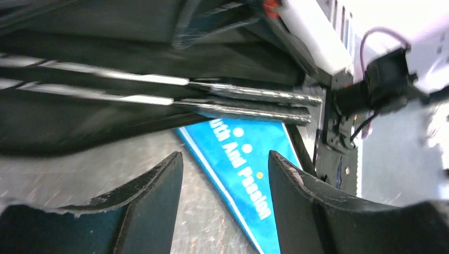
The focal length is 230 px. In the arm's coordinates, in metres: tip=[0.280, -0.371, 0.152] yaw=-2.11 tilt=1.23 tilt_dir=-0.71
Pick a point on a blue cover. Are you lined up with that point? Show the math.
Blue cover: at (230, 145)
Spot straight below the gripper: (174, 177)
Offset right in the picture ≈ 0.064 m
Offset up in the picture ≈ 0.041 m
Picture right, in the arm's axes = (cos(yaw), sin(yaw)) = (cos(-2.11), sin(-2.11)) = (-0.513, -0.858)
Picture up, in the arm's axes = (-sin(yaw), cos(yaw)) = (0.858, -0.513)
Move = offset right * picture right + offset up * picture up = 0.064 * (-0.513, -0.858) + 0.041 * (0.858, -0.513) = (0.002, -0.076) m
Target = tip + move = (0.280, -0.371) + (0.002, -0.076) = (0.282, -0.447) m
Length of the move = sqrt(0.002^2 + (-0.076)^2) = 0.076 m
Lined up (within 0.02 m)? 0.076 >= 0.02, so no
